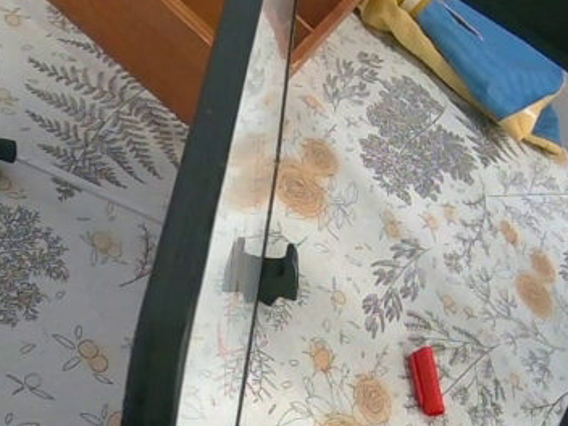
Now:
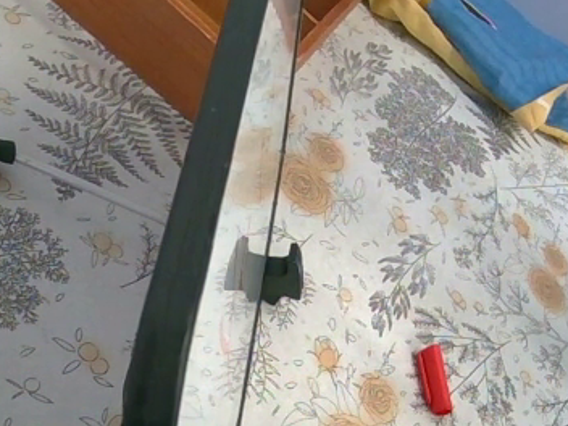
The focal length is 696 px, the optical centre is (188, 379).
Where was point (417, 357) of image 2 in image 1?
[409, 359]
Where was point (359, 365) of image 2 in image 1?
[352, 366]
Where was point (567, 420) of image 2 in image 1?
[554, 423]
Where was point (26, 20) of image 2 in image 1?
[26, 22]
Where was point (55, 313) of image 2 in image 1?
[55, 311]
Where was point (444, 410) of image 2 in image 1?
[436, 411]
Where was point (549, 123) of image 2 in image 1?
[535, 133]
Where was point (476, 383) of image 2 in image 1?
[467, 385]
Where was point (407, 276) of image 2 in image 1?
[399, 280]
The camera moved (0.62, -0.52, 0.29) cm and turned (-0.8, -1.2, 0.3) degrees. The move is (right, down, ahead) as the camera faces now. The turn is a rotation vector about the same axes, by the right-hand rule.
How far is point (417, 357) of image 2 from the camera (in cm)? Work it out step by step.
Match in image 1: (409, 359)
Lens distortion: small
With the camera's turn undone = (409, 359) rotated by (0.8, 1.2, -0.3) degrees = (425, 348)
Shift in y = 348 − 357 = -9 px, too small to triangulate
Depth ≈ 40.7 cm
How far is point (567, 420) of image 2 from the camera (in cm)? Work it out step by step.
Match in image 1: (554, 423)
Lens distortion: small
With the camera's turn undone = (554, 423) rotated by (0.8, 1.2, -0.3) degrees = (573, 412)
Shift in y = 412 − 420 = -8 px, too small to triangulate
Depth ≈ 45.6 cm
